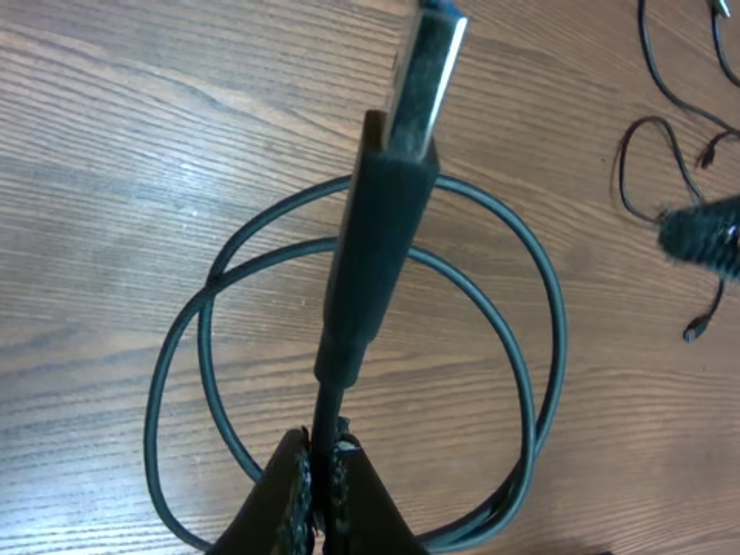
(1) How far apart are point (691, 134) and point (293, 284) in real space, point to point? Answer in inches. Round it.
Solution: ~20 inches
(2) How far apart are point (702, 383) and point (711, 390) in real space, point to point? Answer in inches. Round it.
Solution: ~1 inch
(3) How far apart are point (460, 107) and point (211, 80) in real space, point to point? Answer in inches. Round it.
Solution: ~8 inches
